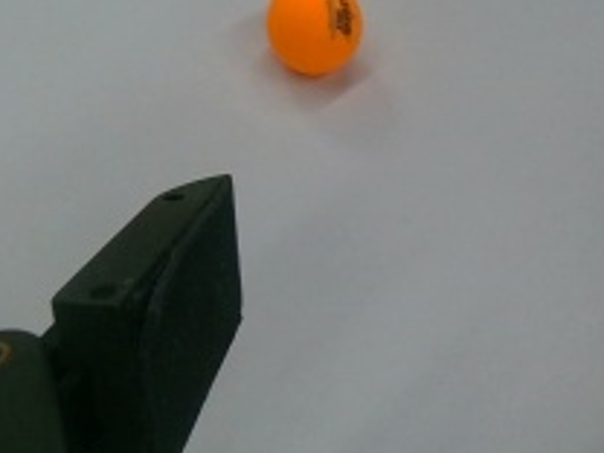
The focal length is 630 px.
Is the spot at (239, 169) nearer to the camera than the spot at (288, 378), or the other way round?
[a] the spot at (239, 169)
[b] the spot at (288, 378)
[b] the spot at (288, 378)
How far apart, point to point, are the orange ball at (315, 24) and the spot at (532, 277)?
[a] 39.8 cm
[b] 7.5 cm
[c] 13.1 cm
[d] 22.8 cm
[c] 13.1 cm
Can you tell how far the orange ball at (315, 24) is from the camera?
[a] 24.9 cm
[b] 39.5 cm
[a] 24.9 cm
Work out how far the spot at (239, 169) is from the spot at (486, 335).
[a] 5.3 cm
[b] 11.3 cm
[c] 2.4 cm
[b] 11.3 cm
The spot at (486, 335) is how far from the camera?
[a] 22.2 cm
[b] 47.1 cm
[a] 22.2 cm
